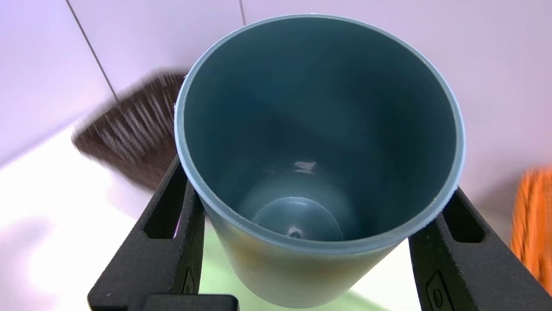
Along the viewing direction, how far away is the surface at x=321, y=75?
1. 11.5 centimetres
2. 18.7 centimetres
1. 11.5 centimetres
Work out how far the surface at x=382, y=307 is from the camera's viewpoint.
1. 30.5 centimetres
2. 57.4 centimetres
1. 30.5 centimetres
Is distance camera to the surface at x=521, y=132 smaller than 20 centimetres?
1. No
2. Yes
1. No
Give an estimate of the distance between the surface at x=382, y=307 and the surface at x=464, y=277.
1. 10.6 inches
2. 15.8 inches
1. 10.6 inches
